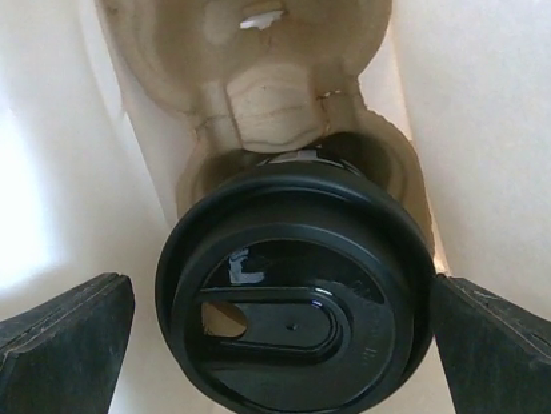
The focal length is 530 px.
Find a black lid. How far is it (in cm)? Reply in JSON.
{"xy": [299, 249], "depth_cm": 13.3}
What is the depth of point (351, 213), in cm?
13.6
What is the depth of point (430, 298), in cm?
14.3
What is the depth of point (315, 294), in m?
0.13
